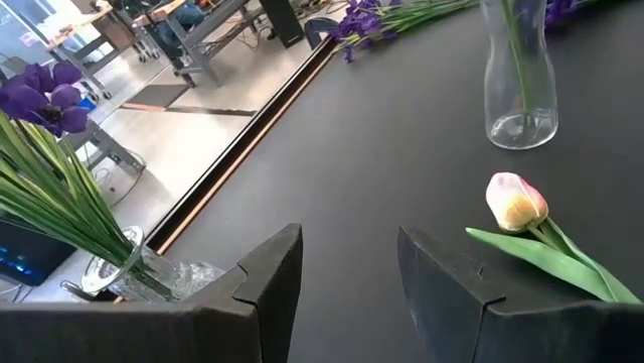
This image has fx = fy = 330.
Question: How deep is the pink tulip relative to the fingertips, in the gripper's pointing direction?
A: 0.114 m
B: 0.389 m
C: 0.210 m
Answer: A

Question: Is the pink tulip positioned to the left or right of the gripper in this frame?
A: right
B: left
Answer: A

